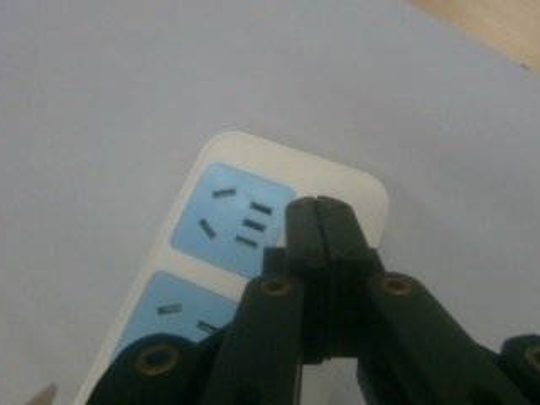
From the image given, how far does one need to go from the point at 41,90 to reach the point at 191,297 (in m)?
0.138

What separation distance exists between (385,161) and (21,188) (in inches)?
6.40

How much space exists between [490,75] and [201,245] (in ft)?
0.513

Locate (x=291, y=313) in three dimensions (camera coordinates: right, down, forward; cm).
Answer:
(0.4, 2.0, 6.5)

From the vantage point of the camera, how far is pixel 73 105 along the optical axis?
0.585 feet

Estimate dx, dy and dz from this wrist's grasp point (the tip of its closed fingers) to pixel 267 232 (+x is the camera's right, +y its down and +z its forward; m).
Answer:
(-0.014, 0.001, 0.012)

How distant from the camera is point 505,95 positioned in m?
0.167

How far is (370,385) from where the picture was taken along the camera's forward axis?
2.78 inches

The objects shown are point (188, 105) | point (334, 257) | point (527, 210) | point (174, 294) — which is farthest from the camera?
point (188, 105)

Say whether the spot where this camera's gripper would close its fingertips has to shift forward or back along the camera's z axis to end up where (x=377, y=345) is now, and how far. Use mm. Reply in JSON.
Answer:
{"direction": "back", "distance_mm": 45}

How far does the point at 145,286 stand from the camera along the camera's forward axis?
0.121 metres

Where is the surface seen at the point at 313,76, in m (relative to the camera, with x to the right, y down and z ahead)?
(0.021, -0.061, 0.176)

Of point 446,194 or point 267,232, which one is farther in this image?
point 446,194

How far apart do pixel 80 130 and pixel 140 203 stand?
4.9cm

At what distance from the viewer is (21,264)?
155 millimetres

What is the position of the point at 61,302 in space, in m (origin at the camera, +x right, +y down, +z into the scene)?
(-0.083, 0.040, 0.148)

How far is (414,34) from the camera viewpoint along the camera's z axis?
0.181 m

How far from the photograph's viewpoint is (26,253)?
15.6 cm

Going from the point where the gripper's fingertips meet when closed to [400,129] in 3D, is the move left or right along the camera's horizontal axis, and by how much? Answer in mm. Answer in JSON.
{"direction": "right", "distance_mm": 47}

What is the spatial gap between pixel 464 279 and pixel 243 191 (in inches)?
3.69

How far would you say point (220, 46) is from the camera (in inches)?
7.28

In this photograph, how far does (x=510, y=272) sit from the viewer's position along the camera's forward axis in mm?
142

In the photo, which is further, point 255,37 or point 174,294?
point 255,37

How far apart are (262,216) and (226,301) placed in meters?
0.030

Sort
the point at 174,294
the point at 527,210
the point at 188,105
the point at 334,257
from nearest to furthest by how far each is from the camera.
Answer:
the point at 334,257 → the point at 174,294 → the point at 527,210 → the point at 188,105

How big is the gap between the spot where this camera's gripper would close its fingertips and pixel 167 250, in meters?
0.049
